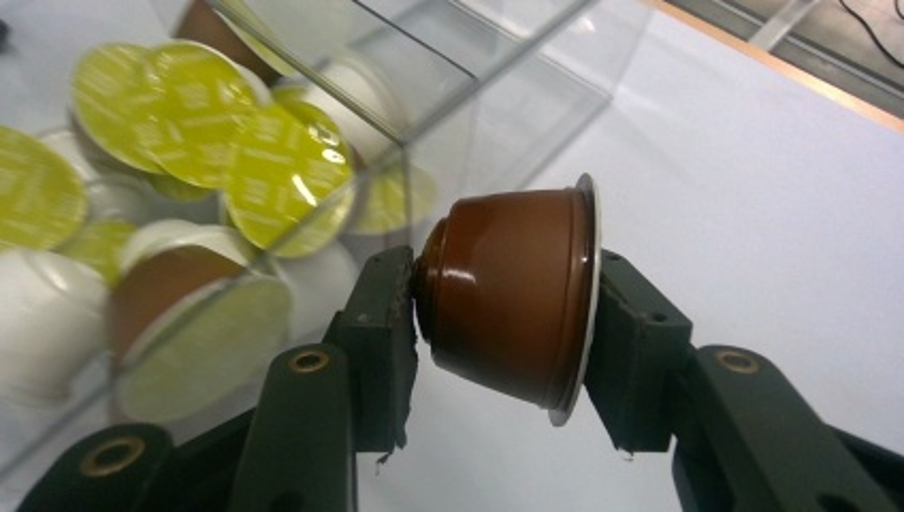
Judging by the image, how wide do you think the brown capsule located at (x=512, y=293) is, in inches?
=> 1.4
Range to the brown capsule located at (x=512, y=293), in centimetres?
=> 8.5
